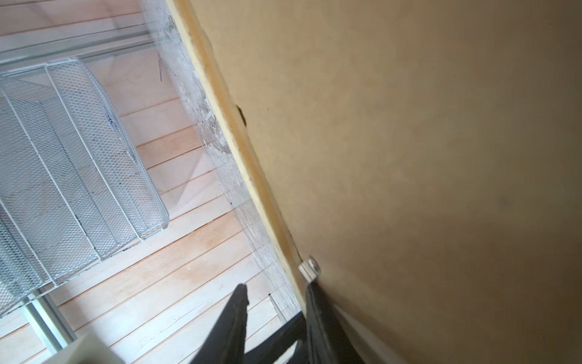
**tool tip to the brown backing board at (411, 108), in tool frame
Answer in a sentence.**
Getting the fingertips onto the brown backing board at (411, 108) requires moving 24 mm to the right, 82 mm up and 26 mm back.

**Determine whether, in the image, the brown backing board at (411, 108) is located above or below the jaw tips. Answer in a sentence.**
In the image, the brown backing board at (411, 108) is above the jaw tips.

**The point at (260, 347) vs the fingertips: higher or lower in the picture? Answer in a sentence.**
In the picture, the point at (260, 347) appears lower than the fingertips.

